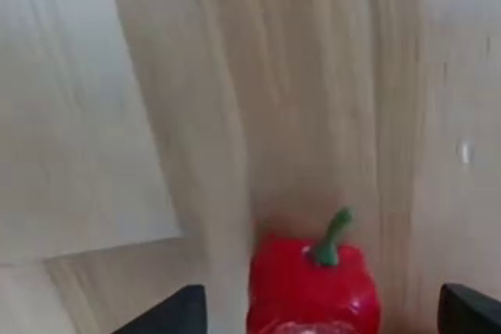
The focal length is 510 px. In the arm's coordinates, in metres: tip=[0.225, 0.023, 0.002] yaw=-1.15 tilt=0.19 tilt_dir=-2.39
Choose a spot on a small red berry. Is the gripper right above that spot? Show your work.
Small red berry: at (311, 320)
Spot straight below the gripper: (335, 307)
Error right in the image ≈ -0.005 m
Error up in the image ≈ 0.002 m
Image right, in the arm's axes = (cos(yaw), sin(yaw)) = (cos(-1.15), sin(-1.15)) = (0.408, -0.913)
Image up, in the arm's axes = (-sin(yaw), cos(yaw)) = (0.913, 0.408)
Move = error right * image right + error up * image up = -0.005 * (0.408, -0.913) + 0.002 * (0.913, 0.408) = (0.000, 0.005) m
Target = tip + move = (0.225, 0.023) + (0.000, 0.005) = (0.225, 0.028) m
Distance to move = sqrt(0.000^2 + 0.005^2) = 0.005 m
Lined up (within 0.02 m)? 0.005 < 0.02, so yes
